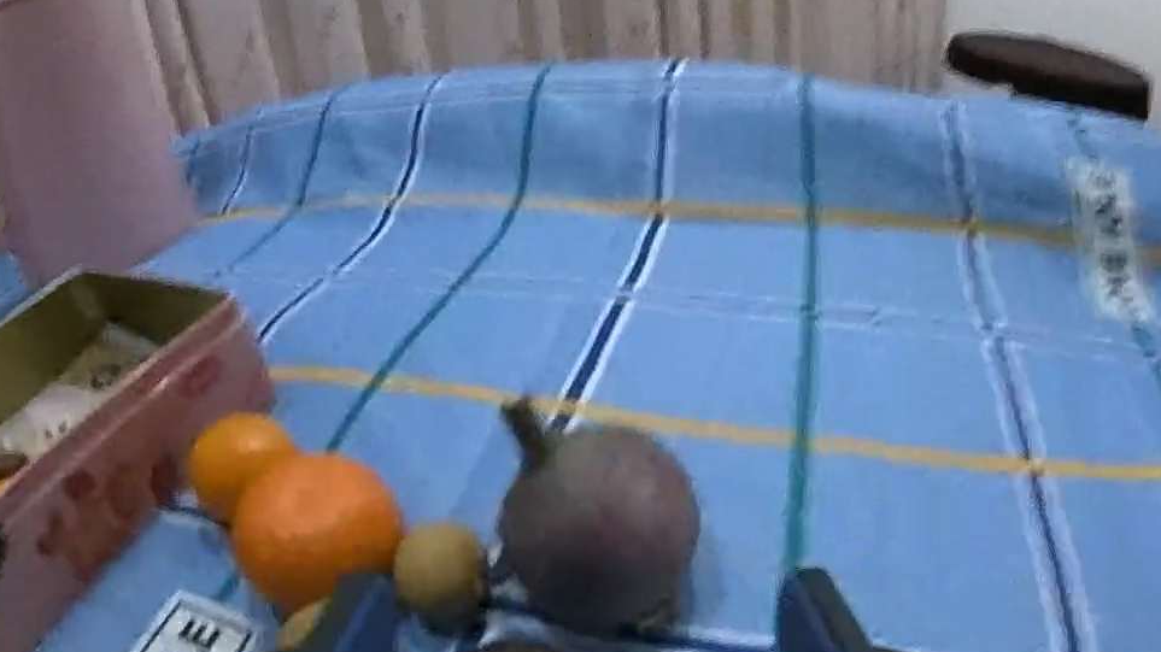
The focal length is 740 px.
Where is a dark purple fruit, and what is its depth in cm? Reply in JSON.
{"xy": [599, 520], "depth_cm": 15.8}
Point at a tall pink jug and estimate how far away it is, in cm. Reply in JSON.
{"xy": [63, 84], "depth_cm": 35.0}
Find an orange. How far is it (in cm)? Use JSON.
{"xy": [317, 520], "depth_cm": 17.7}
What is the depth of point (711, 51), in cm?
152.0
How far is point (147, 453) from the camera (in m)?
0.221
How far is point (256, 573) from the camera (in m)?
0.174
